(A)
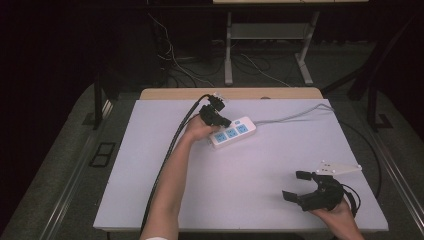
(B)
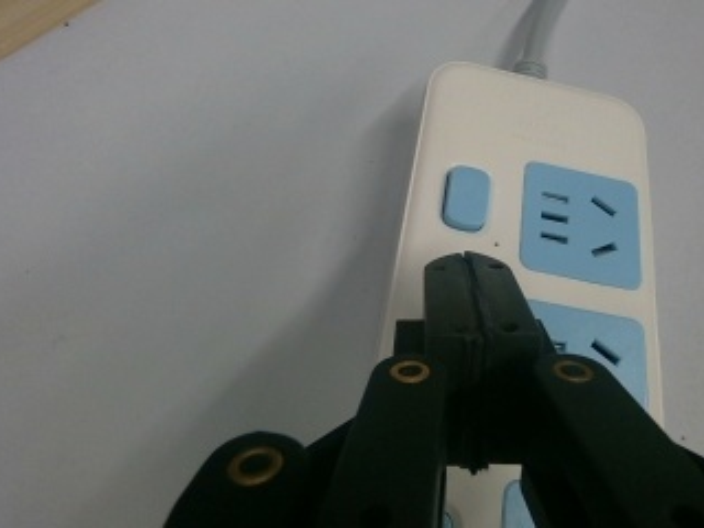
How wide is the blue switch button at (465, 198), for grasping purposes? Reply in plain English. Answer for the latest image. To grasp the blue switch button at (465, 198), the gripper must open about 0.4 in.
